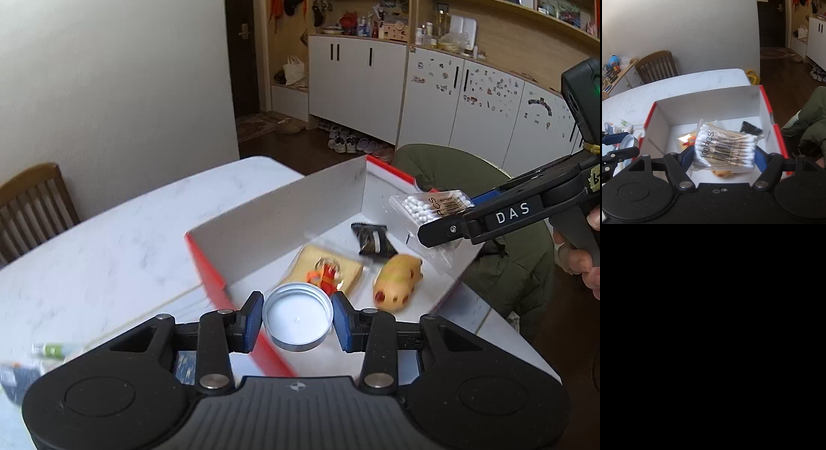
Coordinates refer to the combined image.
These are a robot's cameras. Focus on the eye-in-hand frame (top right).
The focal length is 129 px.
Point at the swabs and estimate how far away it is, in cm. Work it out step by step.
Pixel: (727, 148)
Opposite edges: (721, 171), (729, 130)
Apparent size = sqrt((729 - 721)**2 + (171 - 130)**2) = 42 px
Physical size ~ 4.4 cm
Distance = focal length * physical size / apparent size = 129 * 4.4 / 42 = 13.5 cm
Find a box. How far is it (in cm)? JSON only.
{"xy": [710, 101], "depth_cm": 31.7}
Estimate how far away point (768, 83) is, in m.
1.686
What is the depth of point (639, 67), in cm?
104.2
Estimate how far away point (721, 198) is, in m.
0.047
